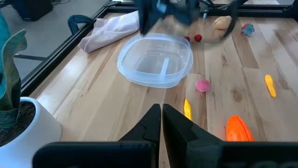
How far is the pink ball near (202,85) from my fingertips? Give it in m.
0.258

displacement to the white pot near (18,117), fingertip origin, gripper axes
Give it in m. Count right and up and forward as positive.
[-0.204, -0.064, 0.094]

